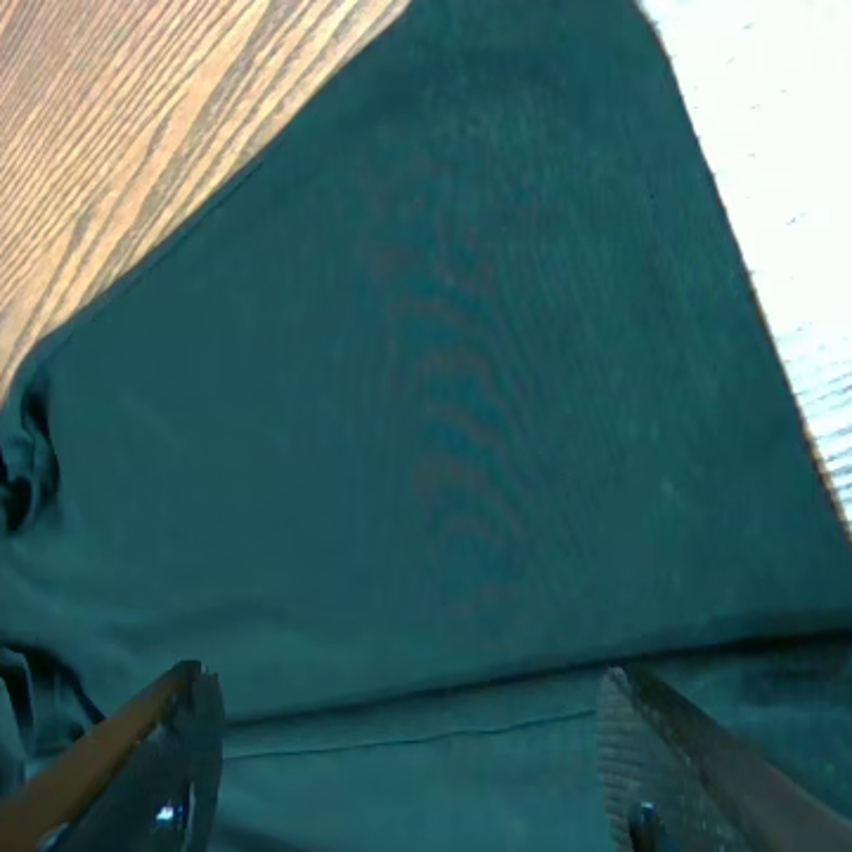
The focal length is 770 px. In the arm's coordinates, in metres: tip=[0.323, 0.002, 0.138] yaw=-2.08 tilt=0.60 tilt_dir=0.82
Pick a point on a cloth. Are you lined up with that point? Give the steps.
Cloth: at (391, 465)
Spot straight below the gripper: (704, 424)
Error right in the image ~ -0.107 m
Error up in the image ~ -0.034 m
Image right, in the arm's axes = (cos(yaw), sin(yaw)) = (cos(-2.08), sin(-2.08)) = (-0.487, -0.873)
Image up, in the arm's axes = (-sin(yaw), cos(yaw)) = (0.873, -0.487)
Move = error right * image right + error up * image up = -0.107 * (-0.487, -0.873) + (-0.034) * (0.873, -0.487) = (0.022, 0.110) m
Target = tip + move = (0.323, 0.002) + (0.022, 0.110) = (0.345, 0.112) m
Length of the move = sqrt(0.022**2 + 0.110**2) = 0.112 m
Lined up (within 0.02 m)? 0.112 >= 0.02, so no
